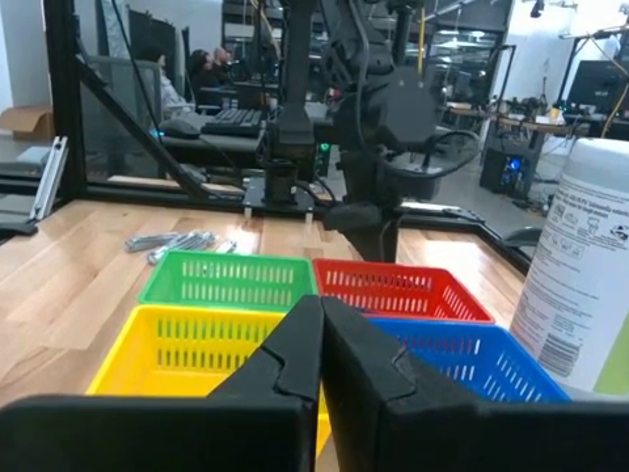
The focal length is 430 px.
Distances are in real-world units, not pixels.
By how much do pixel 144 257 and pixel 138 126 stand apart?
0.895ft

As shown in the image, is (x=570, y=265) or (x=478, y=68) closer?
(x=570, y=265)

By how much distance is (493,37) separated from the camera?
4.450m

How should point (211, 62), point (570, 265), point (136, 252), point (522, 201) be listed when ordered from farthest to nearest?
point (522, 201)
point (211, 62)
point (136, 252)
point (570, 265)

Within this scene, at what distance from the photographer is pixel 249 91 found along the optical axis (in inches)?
132.20

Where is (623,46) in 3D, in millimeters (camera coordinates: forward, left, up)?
(4095, -2840, 1748)

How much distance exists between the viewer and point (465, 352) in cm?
36.8

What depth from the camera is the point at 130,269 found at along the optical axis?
505 millimetres

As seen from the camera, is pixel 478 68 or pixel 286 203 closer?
pixel 286 203

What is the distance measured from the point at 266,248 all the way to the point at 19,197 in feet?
1.619

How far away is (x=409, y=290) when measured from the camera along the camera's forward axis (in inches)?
18.62

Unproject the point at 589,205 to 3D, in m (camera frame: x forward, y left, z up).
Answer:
(0.342, -0.212, 0.024)

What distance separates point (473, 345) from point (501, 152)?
4571 mm

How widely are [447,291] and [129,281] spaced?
1.166 ft

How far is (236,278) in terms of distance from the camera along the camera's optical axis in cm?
44.5

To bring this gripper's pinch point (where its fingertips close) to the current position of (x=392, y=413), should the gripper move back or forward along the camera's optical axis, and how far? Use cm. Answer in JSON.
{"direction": "back", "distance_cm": 5.3}

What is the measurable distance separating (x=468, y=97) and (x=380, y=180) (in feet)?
15.085

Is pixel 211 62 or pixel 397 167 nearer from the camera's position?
pixel 397 167

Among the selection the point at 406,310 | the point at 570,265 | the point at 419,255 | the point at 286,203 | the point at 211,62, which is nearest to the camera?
the point at 570,265

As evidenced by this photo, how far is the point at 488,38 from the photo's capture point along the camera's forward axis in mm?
4458

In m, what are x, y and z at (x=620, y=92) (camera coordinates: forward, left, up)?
(3.868, -2.663, 1.254)

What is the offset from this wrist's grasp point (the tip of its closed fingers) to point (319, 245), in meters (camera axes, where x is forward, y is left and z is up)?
(0.541, -0.003, 0.004)

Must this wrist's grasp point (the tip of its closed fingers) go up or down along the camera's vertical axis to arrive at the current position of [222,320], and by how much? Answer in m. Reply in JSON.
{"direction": "down", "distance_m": 0.048}

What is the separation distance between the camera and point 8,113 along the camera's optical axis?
4.204 m

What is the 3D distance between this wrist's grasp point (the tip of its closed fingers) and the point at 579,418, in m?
0.076

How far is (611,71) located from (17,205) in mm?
4671

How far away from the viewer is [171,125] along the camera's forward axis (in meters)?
1.085
